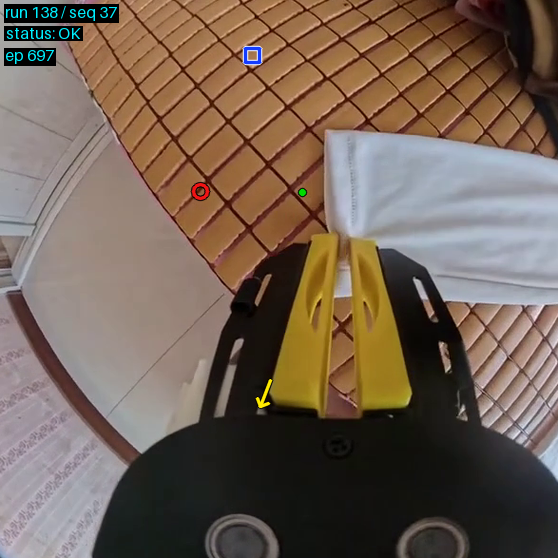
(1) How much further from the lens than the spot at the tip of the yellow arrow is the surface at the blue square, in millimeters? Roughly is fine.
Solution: Roughly 118 millimetres.
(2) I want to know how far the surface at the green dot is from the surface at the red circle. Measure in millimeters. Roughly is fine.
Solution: Around 83 millimetres.
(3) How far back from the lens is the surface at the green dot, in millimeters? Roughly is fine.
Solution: Estimated at 196 millimetres.
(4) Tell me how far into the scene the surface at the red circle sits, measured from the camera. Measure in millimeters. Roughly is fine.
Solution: It's 207 millimetres away.
